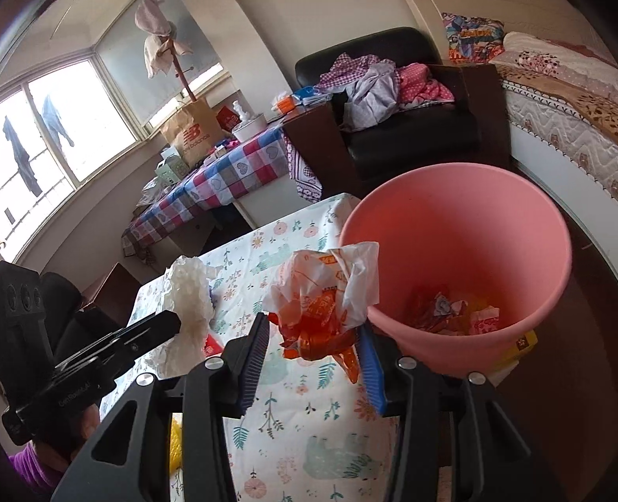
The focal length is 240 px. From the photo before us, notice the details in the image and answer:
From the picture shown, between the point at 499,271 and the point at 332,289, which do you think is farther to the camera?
the point at 499,271

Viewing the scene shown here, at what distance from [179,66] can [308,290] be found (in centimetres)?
170.5

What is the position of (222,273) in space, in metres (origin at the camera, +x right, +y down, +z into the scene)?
(-0.140, 0.035, 0.373)

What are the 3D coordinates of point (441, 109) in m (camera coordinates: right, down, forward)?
(0.544, -0.589, 0.762)

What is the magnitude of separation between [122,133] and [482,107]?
241.1cm

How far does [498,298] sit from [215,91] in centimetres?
181.7

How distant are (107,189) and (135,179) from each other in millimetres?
282

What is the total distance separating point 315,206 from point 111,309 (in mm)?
726

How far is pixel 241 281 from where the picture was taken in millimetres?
332

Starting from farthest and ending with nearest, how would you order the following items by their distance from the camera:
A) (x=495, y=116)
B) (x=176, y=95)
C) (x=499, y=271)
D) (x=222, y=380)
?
1. (x=176, y=95)
2. (x=495, y=116)
3. (x=499, y=271)
4. (x=222, y=380)

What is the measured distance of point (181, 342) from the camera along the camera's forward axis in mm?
149

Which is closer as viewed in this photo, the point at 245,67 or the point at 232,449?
the point at 232,449

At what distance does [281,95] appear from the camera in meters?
1.121

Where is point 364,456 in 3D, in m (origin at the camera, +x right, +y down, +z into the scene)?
(0.037, 0.136, 0.114)

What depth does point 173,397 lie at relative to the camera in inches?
2.41

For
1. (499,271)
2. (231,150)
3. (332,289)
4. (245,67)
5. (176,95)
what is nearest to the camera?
(332,289)

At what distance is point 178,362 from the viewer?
0.478 feet

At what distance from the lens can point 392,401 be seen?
6.3 cm

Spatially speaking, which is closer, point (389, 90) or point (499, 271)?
point (499, 271)

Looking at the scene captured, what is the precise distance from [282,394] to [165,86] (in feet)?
6.707

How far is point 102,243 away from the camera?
3.700ft

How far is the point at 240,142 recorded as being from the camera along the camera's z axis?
108.7cm

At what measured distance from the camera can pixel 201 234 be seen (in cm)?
155.1
